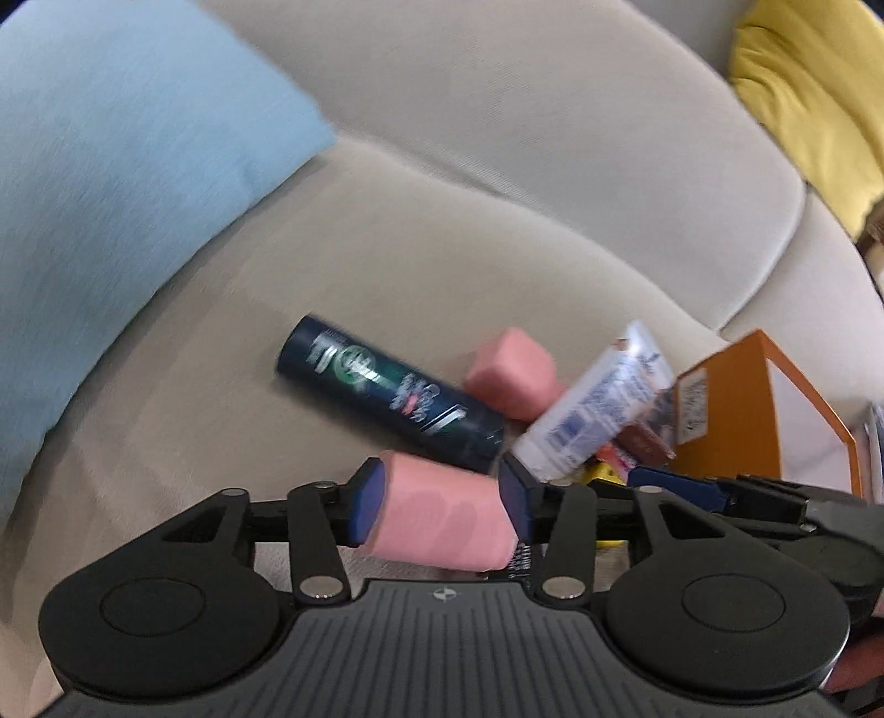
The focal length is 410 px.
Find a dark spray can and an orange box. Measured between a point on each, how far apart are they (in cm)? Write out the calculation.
Dark spray can: at (452, 425), depth ≈ 20.6 cm
Orange box: at (747, 412), depth ≈ 24.0 cm
Difference across the image ≈ 22.1 cm
Depth difference = 24.0 - 20.6 = 3.4 cm
Straight-line distance = √(difference across the image² + depth difference²) = √(22.1² + 3.4²) = 22.4 cm
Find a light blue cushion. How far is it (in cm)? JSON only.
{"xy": [145, 128], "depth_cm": 14.3}
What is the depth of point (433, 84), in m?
0.289
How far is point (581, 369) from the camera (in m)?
0.295
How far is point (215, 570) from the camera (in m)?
0.057
